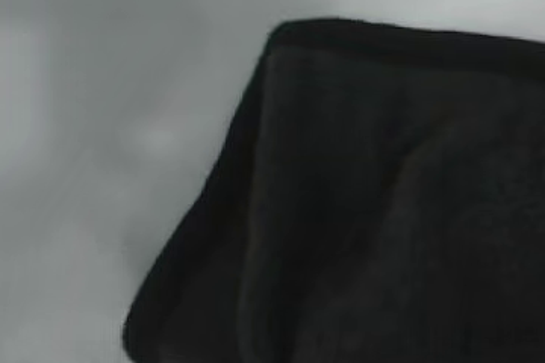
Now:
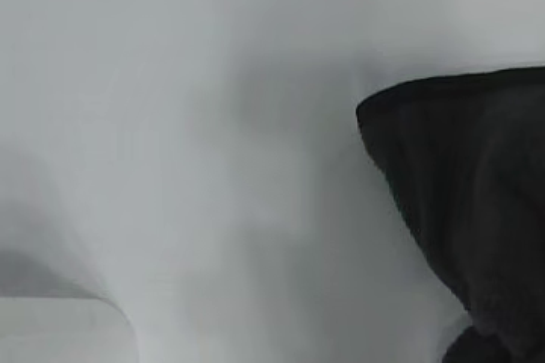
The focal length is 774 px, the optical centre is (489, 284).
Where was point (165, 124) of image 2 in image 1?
out of view
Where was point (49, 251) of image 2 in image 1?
out of view
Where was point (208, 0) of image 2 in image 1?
out of view
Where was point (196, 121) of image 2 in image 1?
out of view
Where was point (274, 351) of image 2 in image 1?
out of view
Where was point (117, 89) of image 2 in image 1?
out of view
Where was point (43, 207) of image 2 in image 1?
out of view
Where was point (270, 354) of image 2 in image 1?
out of view
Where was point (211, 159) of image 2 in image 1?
out of view
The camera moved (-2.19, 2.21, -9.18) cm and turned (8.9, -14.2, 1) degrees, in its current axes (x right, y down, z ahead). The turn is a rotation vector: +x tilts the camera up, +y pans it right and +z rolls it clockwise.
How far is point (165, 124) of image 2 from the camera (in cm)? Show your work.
In image 1: out of view, so can't triangulate
Depth by eye ≈ 31.6 cm
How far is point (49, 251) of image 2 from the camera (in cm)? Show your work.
In image 1: out of view, so can't triangulate
Depth by eye ≈ 33.4 cm
